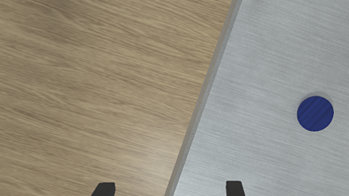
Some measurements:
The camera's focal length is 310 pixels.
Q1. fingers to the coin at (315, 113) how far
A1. Estimated at 8.3 centimetres.

